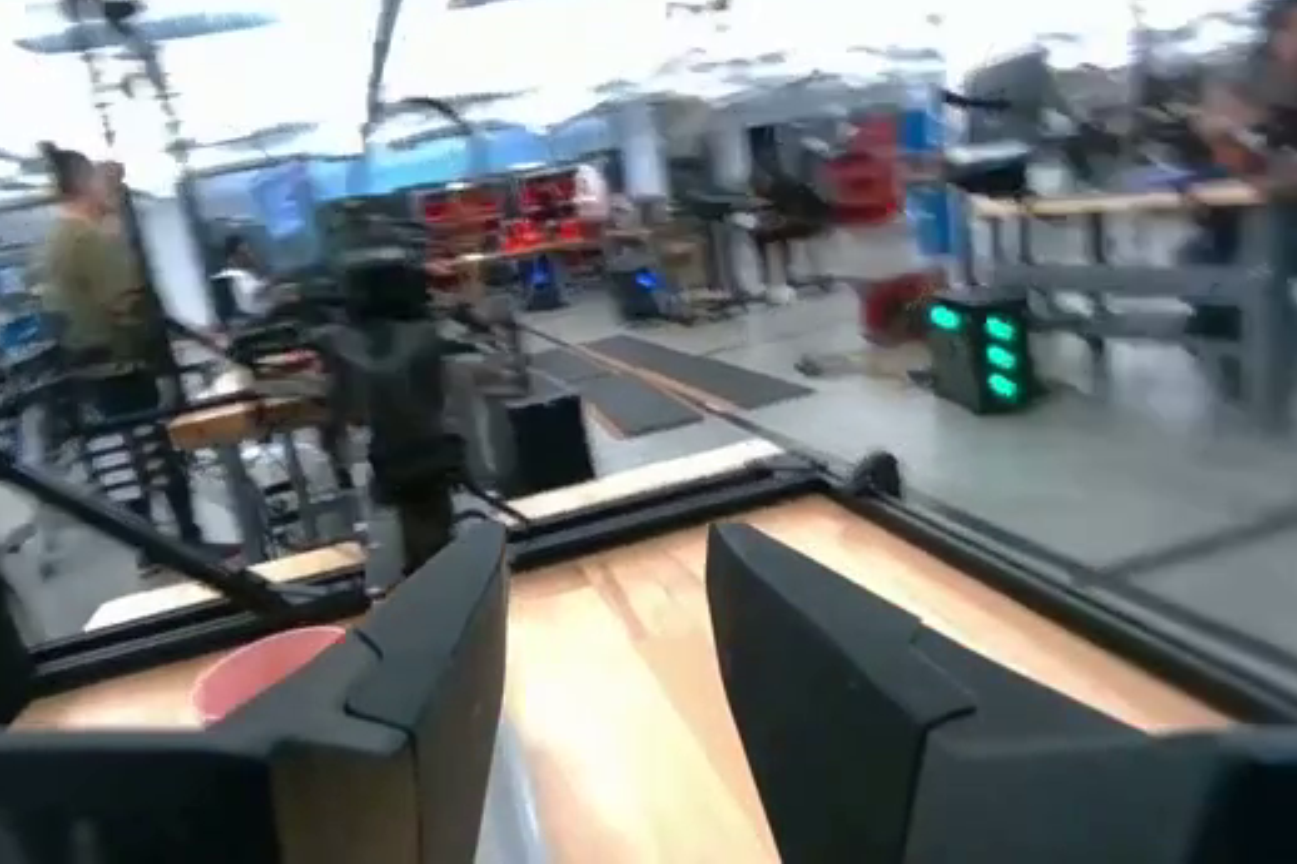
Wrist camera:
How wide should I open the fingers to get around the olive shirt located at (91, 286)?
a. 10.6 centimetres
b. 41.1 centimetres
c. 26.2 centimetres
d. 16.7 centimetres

c

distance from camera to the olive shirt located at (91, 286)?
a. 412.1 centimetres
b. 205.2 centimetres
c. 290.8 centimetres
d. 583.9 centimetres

b

